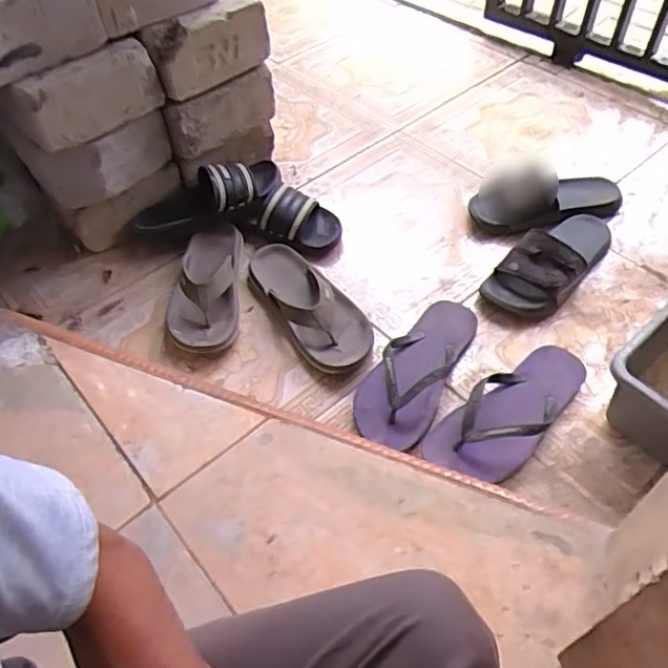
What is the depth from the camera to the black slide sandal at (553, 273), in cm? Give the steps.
Opposite edges: (591, 215), (506, 311)
Physical size parallel to the image plane ≈ 20.1 cm
Size in pixels = √((591 − 506)² + (311 − 215)²) = 128 px
Focal length ≈ 600 px
Depth = focal length × physical size / size in pixels = 600 × 20.1 / 128 = 94.2 cm
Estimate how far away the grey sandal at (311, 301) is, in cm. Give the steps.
Opposite edges: (252, 254), (361, 363)
Physical size parallel to the image plane ≈ 23.6 cm
Size in pixels = √((361 − 252)² + (363 − 254)²) = 154 px
Depth = focal length × physical size / size in pixels = 600 × 23.6 / 154 = 91.9 cm
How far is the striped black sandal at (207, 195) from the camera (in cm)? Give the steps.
Opposite edges: (130, 221), (281, 176)
Physical size parallel to the image plane ≈ 27.1 cm
Size in pixels = √((281 − 130)² + (221 − 176)²) = 158 px
Depth = focal length × physical size / size in pixels = 600 × 27.1 / 158 = 102.9 cm
